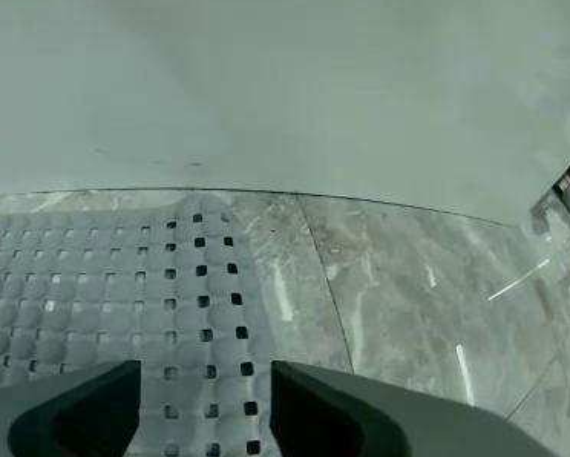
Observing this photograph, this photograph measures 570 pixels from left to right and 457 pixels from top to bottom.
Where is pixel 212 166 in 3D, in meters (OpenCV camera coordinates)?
(-0.078, -0.071, 0.246)

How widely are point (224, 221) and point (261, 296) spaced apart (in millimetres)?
87

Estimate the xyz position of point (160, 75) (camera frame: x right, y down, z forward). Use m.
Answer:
(-0.094, -0.133, 0.157)

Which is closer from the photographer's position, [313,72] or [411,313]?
[313,72]

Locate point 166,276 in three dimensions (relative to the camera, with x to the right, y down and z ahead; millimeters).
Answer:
(-102, 42, 180)

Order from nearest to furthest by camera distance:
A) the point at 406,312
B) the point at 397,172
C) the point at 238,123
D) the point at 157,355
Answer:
1. the point at 157,355
2. the point at 238,123
3. the point at 406,312
4. the point at 397,172

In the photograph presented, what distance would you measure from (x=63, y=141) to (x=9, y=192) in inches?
4.88

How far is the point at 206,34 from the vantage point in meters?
0.147

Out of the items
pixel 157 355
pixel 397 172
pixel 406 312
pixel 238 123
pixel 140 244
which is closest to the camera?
pixel 157 355

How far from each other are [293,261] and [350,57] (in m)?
0.199

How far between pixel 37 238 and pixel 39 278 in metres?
0.052

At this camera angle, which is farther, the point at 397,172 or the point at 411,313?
the point at 397,172

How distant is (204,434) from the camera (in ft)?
0.385

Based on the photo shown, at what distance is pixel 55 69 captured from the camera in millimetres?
111

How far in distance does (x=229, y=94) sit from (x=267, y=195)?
0.132 meters

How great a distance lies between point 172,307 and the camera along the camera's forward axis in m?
0.165

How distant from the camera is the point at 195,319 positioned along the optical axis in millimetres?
166

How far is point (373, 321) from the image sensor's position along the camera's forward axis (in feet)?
0.763

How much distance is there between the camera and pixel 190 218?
224 mm

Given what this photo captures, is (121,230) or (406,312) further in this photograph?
(406,312)

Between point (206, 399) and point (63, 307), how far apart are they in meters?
0.141

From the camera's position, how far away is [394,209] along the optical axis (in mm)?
370

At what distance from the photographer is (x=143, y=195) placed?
229 mm
